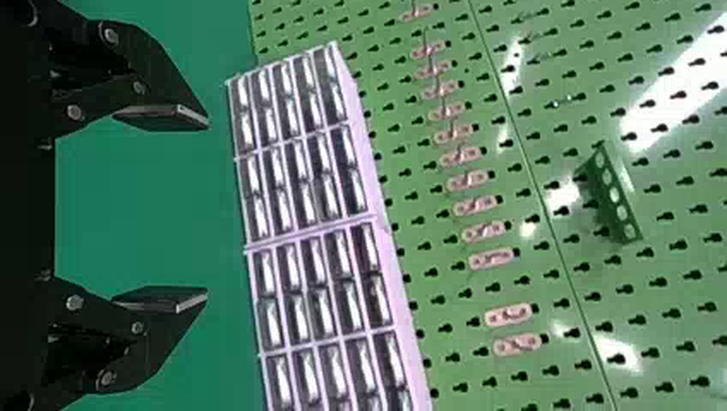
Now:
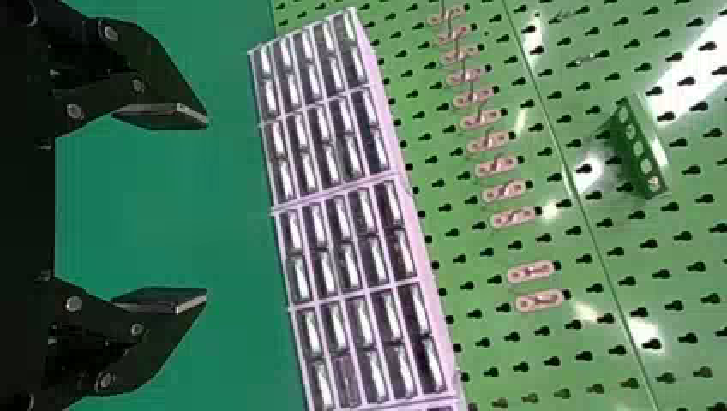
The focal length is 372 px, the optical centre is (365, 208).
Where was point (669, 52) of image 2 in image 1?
[642, 98]
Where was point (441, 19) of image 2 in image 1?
[422, 54]
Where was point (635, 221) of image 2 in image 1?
[611, 266]
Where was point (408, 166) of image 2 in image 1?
[388, 202]
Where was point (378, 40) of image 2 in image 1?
[360, 72]
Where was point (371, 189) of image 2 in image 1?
[347, 231]
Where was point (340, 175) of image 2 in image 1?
[316, 215]
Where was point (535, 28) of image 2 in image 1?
[514, 68]
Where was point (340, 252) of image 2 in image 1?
[314, 296]
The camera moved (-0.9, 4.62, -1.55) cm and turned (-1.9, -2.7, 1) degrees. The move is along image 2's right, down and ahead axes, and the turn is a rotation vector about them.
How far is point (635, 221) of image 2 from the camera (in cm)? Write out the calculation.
Match in image 1: (611, 266)
Lens distortion: small
With the camera's turn undone = (611, 266) rotated by (1.9, 2.7, -1) degrees = (637, 251)
Shift in y = 251 - 221 = 30 px
Pixels from centre = 251 - 208 = 43 px
Depth = (focal length * move down - pixels from centre * move ahead) / shift = (372 * 4.62 - 43 * (-1.55)) / 30 = (1718.64 - (-66.65)) / 30 = 1785.29 / 30 = 59.5 cm
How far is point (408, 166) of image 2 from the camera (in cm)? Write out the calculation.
Match in image 1: (388, 202)
Lens distortion: small
With the camera's turn undone = (388, 202) rotated by (1.9, 2.7, -1) degrees = (405, 189)
Shift in y = 189 - 166 = 23 px
Pixels from centre = 189 - 208 = -19 px
Depth = (focal length * move down - pixels from centre * move ahead) / shift = (372 * 4.62 - (-19) * (-1.55)) / 23 = (1718.64 - 29.45) / 23 = 1689.19 / 23 = 73.4 cm
